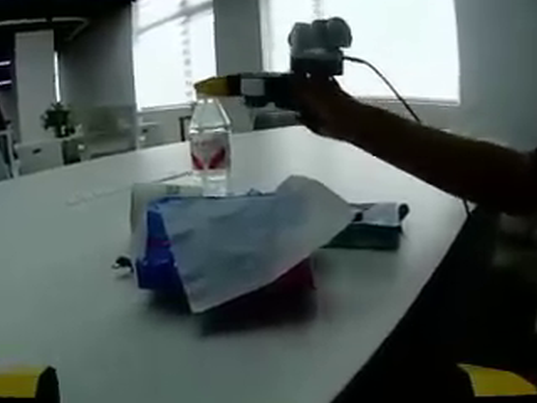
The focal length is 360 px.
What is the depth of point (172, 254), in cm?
26.8
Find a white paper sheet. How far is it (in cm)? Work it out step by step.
Position in the image: (232, 242)
Opposite edges: (174, 260), (349, 207)
Apparent size = sqrt((349 - 174)^2 + (260 - 207)^2) = 183 px
Actual size ≈ 13.6 cm
Depth = focal length * actual size / apparent size = 360 * 13.6 / 183 = 26.8 cm
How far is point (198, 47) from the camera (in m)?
3.761
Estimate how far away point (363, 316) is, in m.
0.244
